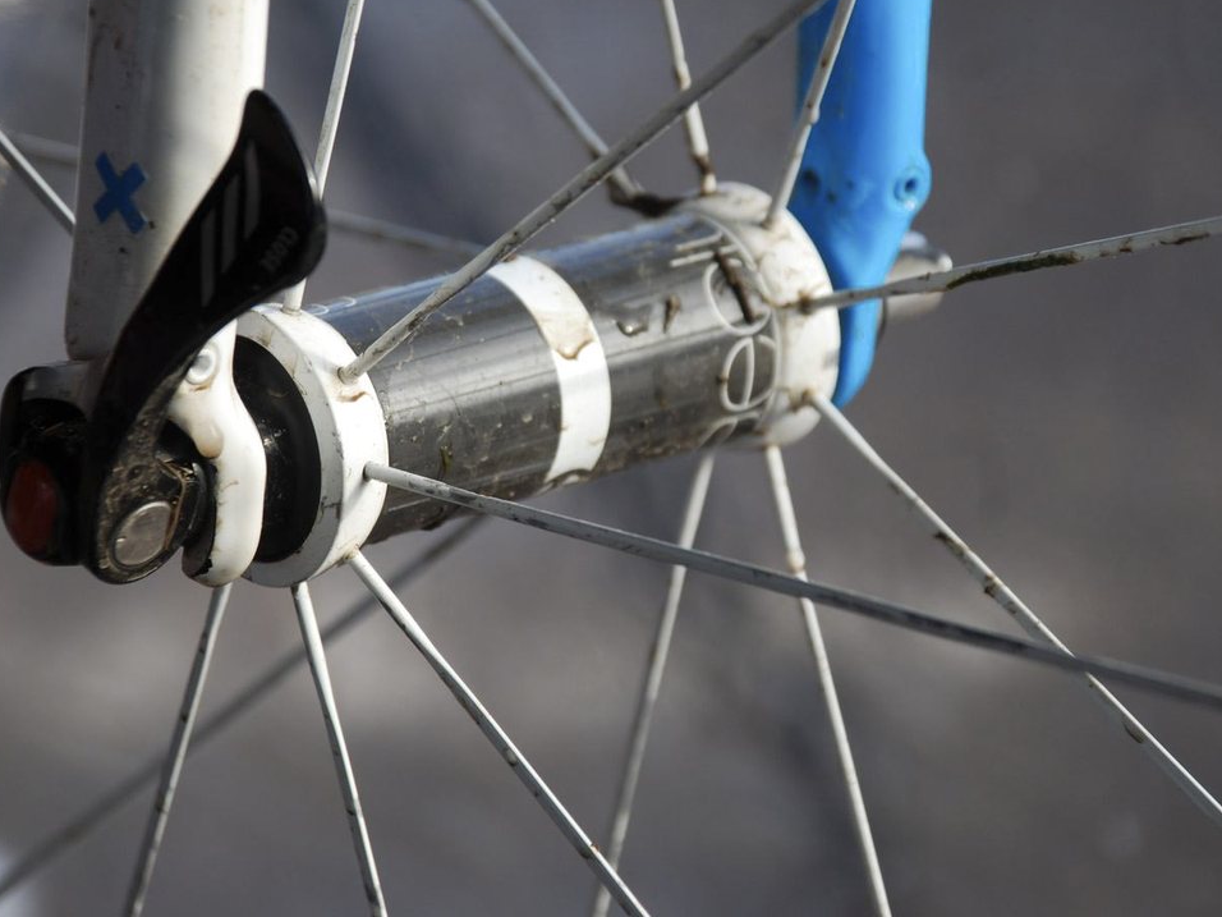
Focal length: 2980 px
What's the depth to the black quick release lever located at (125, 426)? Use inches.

Approximately 15.4 in

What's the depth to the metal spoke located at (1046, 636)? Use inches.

Approximately 19.0 in

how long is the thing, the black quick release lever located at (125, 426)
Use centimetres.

Approximately 6.4 cm

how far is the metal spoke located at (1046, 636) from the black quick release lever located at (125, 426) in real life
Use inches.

Approximately 6.5 in

